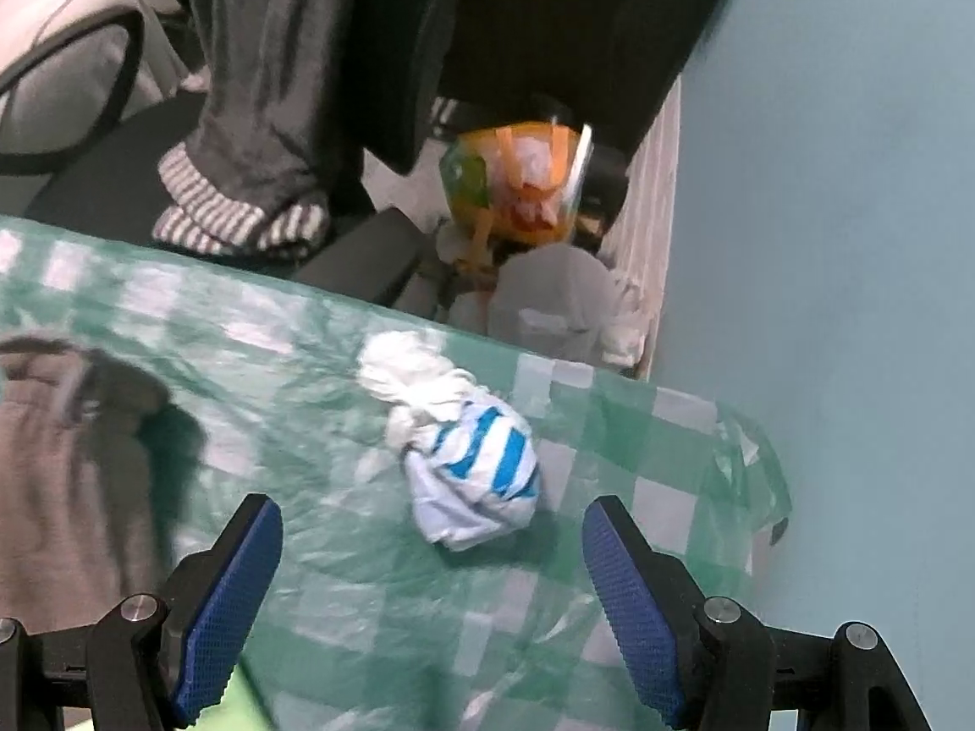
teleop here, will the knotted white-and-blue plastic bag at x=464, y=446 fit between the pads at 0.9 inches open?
No
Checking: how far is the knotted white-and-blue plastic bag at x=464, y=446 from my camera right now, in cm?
18.2
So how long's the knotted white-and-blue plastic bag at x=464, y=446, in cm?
8.6
